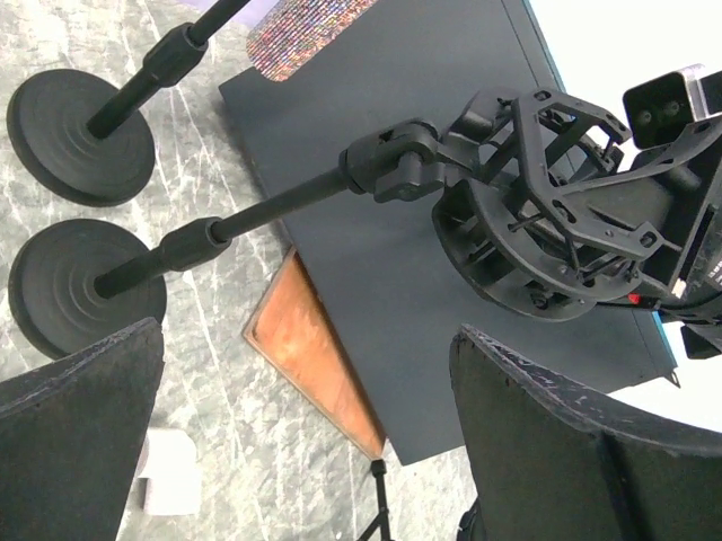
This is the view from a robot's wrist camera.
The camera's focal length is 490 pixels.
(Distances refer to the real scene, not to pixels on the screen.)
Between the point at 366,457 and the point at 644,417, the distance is 19.6 inches.
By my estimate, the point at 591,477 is 2.8 inches from the camera.
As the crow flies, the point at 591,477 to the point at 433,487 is 24.4 inches.
